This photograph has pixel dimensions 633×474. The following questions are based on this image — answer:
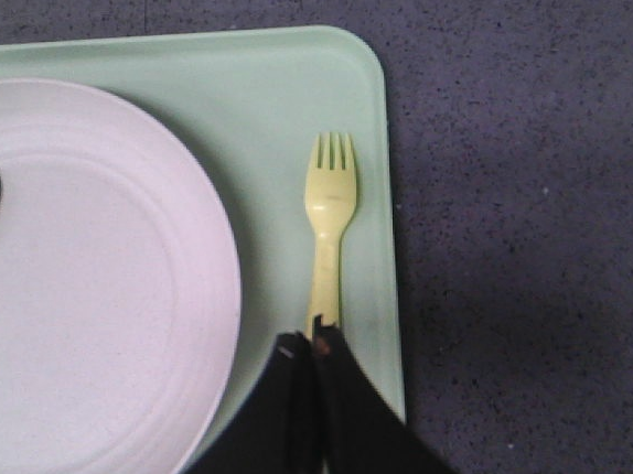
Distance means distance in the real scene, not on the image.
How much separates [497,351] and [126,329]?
0.178 meters

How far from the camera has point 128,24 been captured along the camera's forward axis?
30.4cm

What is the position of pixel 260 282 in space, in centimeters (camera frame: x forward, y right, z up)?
(27.0, -2.8, -2.3)

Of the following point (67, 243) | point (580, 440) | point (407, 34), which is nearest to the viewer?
point (580, 440)

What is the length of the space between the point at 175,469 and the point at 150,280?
0.088 meters

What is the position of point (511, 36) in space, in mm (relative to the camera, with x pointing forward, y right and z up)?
(292, 103, 106)

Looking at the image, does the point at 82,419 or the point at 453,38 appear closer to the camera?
the point at 82,419

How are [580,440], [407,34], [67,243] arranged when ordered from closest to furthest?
1. [580,440]
2. [67,243]
3. [407,34]

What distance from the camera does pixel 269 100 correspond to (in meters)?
0.287

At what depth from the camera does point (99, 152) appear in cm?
27.7

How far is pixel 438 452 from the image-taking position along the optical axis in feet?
0.826

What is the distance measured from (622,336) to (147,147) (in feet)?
0.794

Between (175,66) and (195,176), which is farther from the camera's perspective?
(175,66)

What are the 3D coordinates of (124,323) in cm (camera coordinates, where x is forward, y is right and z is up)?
(26.6, -9.5, -4.2)

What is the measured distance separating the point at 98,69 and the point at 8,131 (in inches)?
2.24

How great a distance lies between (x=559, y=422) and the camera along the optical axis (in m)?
0.252

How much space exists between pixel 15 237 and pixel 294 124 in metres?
0.155

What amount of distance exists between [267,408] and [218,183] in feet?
0.685

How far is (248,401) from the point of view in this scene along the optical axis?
0.086m

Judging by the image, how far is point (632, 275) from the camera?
0.264m

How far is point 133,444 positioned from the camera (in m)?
0.256

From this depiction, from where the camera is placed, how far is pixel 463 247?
270 mm
